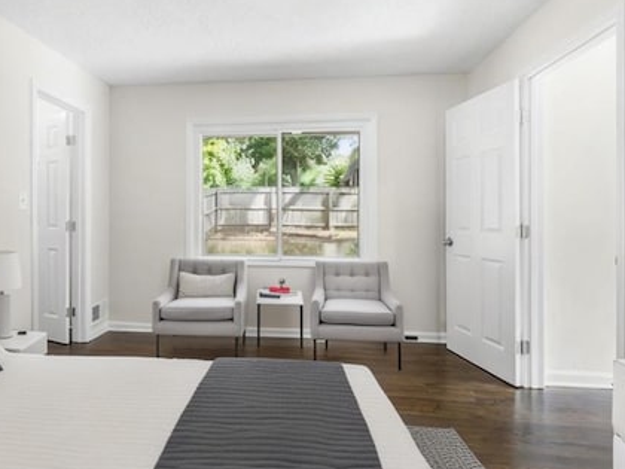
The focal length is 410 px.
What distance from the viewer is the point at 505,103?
3.14m

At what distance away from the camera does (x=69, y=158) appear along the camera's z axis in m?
3.53

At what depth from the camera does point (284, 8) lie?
258 centimetres

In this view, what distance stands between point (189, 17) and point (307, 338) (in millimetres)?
3004

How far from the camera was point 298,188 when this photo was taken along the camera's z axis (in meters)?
4.23

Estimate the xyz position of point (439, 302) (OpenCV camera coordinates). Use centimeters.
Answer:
(120, 65, 415)

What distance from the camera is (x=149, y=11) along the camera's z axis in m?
2.52

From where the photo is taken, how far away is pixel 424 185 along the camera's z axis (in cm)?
410

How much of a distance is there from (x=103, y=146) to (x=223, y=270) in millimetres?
1793

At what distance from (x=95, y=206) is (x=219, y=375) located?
2772 mm

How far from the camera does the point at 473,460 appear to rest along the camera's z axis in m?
2.15

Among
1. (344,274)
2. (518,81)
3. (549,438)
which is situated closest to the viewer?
(549,438)

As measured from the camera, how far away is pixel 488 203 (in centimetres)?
333

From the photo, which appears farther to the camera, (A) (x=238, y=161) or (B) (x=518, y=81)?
(A) (x=238, y=161)

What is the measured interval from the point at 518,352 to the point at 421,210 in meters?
1.51

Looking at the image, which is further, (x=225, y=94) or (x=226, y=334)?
(x=225, y=94)

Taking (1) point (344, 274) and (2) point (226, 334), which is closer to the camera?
(2) point (226, 334)

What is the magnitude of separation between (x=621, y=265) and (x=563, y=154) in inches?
48.0

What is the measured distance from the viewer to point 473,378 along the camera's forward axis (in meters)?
3.25

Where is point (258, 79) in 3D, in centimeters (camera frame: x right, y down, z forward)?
(-57, -158, 400)

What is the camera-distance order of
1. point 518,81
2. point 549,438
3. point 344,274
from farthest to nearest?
point 344,274, point 518,81, point 549,438

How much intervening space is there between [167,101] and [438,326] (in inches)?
140

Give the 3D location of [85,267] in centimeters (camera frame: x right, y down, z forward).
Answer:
(-214, 30, 362)
